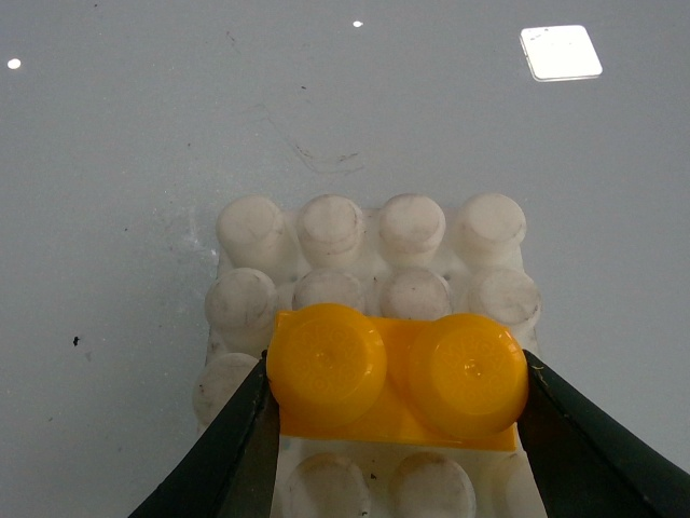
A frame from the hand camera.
[INFO] the pale tabletop at x=129, y=130 range from camera: 21.9 cm
[INFO] sensor-to-spot at x=159, y=132 distance: 21.8 cm
[INFO] camera-to-yellow block at x=396, y=387 distance: 10.1 cm
